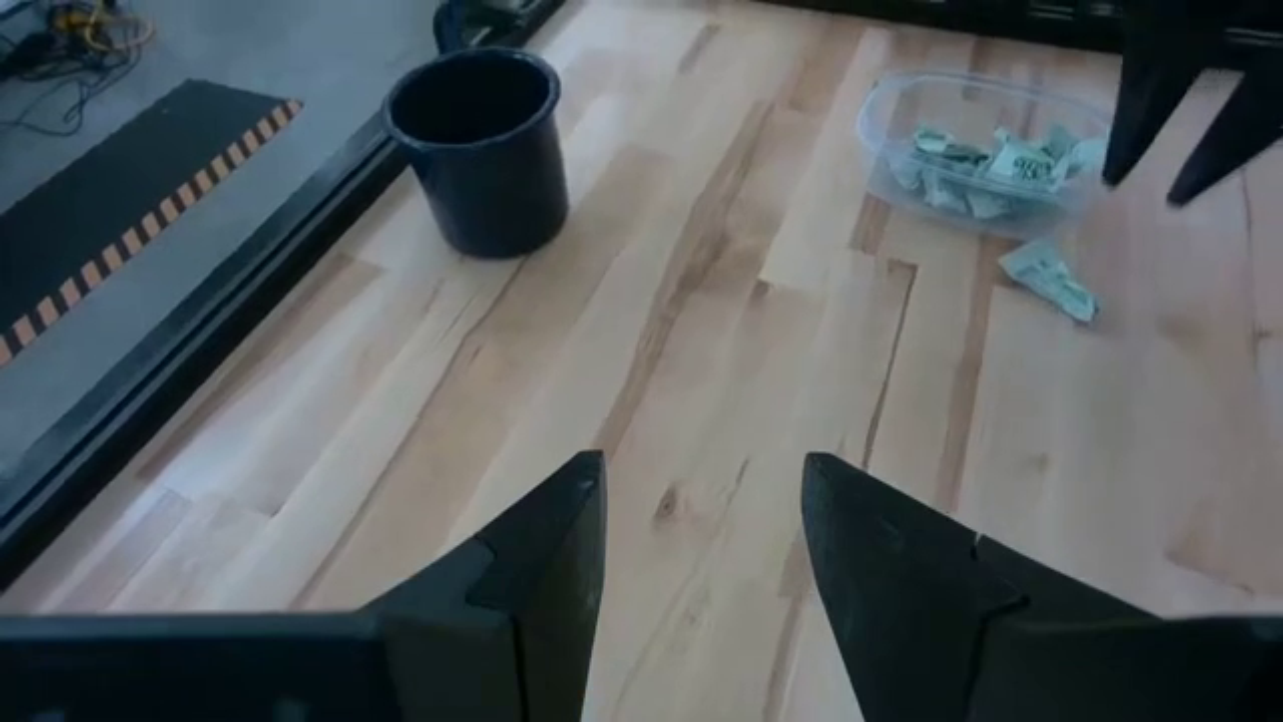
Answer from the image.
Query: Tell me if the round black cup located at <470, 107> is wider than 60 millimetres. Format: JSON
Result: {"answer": true}
